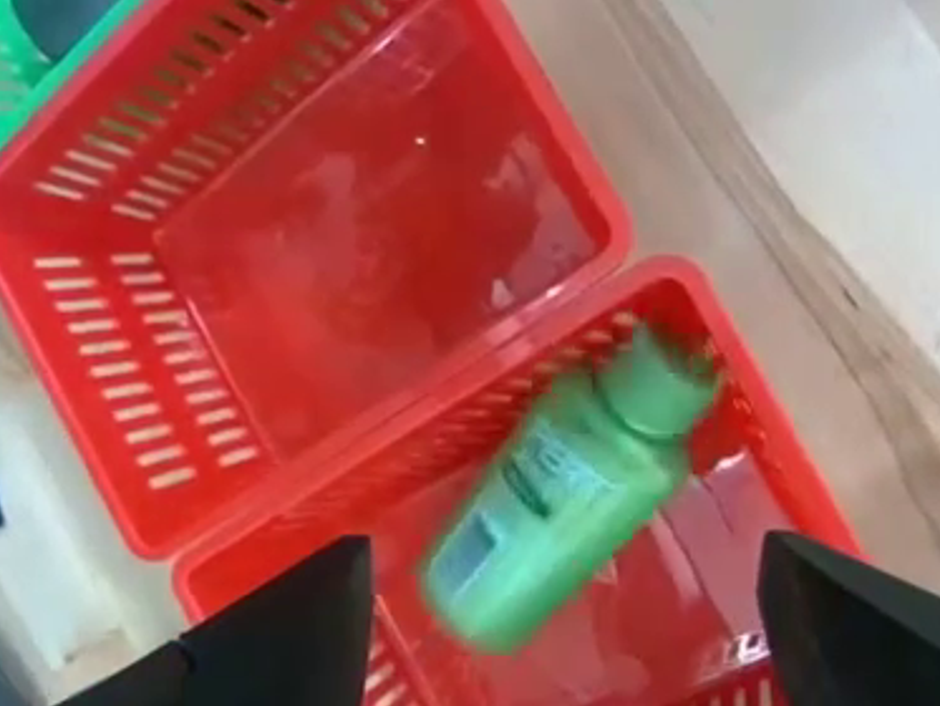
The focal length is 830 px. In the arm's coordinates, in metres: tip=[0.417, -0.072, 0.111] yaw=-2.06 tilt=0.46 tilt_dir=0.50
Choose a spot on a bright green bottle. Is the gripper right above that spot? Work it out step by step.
Bright green bottle: pixel (560, 505)
Spot straight below the gripper: (715, 465)
Offset right in the picture ≈ -0.029 m
Offset up in the picture ≈ -0.005 m
Picture right, in the arm's axes = (cos(yaw), sin(yaw)) = (cos(-2.06), sin(-2.06)) = (-0.470, -0.883)
Picture up, in the arm's axes = (-sin(yaw), cos(yaw)) = (0.883, -0.470)
Move = offset right × picture right + offset up × picture up = -0.029 × (-0.470, -0.883) + (-0.005) × (0.883, -0.470) = (0.009, 0.028) m
New position = tip + move = (0.417, -0.072) + (0.009, 0.028) = (0.426, -0.044) m
Length of the move = √(0.009² + 0.028²) = 0.029 m
Lined up (within 0.02 m)? 0.029 ≥ 0.02, so no
